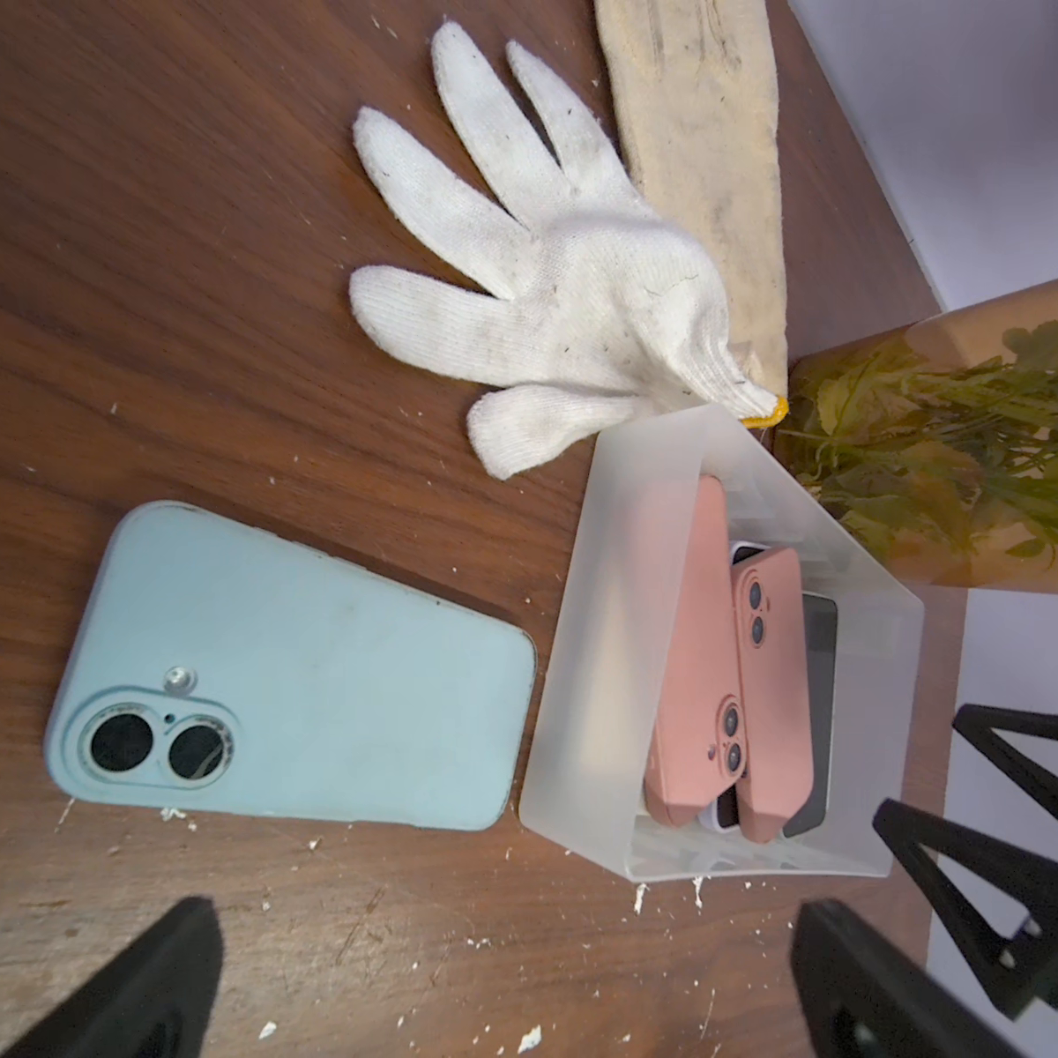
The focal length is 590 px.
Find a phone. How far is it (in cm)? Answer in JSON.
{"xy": [278, 685], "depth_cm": 18.0}
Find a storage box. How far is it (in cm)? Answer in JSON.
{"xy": [583, 806], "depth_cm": 22.9}
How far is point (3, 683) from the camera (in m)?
0.145
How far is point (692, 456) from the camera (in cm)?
24.1
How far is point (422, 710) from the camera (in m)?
0.213
